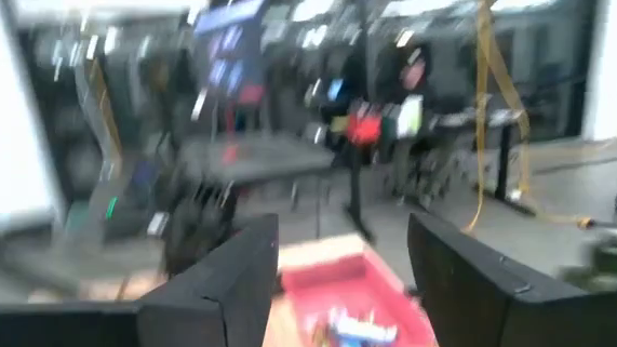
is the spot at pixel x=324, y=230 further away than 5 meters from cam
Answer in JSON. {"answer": false}
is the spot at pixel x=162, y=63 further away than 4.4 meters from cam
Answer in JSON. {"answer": false}
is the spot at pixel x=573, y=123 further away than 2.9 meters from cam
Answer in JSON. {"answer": true}
